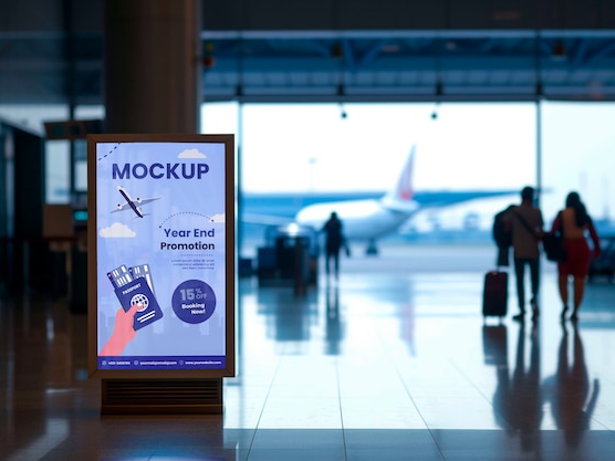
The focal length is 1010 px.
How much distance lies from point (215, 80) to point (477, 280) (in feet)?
23.0

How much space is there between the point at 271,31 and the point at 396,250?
1268 inches

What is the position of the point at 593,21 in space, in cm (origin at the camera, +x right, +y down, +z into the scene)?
(528, -386, 1857)

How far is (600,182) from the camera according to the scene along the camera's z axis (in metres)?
23.9

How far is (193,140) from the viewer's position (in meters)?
5.60

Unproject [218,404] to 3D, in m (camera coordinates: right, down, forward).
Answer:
(-0.51, 1.00, 5.80)

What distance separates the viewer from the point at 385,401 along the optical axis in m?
6.17

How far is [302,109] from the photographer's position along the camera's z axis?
2264cm

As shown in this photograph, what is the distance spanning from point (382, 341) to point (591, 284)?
1046cm

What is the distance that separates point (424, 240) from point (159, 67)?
4973 centimetres

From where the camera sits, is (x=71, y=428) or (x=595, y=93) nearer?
(x=71, y=428)

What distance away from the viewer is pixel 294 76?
71.0ft

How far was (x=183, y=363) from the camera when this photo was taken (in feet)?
18.6

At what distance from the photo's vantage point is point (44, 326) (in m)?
11.0

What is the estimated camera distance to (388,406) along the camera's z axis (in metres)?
6.02

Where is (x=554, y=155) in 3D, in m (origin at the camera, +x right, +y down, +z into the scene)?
(5.51, -1.68, 22.45)

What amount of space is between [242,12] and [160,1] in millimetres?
9731

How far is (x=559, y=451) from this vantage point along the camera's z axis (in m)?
4.80

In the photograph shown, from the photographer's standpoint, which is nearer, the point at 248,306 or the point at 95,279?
the point at 95,279

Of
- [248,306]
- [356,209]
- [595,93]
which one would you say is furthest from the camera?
[356,209]

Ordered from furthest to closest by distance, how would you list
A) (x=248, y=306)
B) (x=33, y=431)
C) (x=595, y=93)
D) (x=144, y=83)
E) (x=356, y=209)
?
(x=356, y=209), (x=595, y=93), (x=248, y=306), (x=144, y=83), (x=33, y=431)

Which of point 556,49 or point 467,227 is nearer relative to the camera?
point 556,49

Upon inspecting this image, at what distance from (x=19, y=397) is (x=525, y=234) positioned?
686 centimetres
